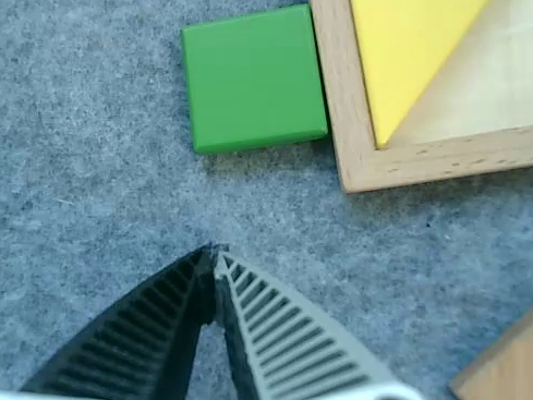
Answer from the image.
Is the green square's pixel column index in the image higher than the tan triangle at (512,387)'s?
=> No.
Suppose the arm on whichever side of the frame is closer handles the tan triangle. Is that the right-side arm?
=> Yes.
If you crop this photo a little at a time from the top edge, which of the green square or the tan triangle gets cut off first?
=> The green square.
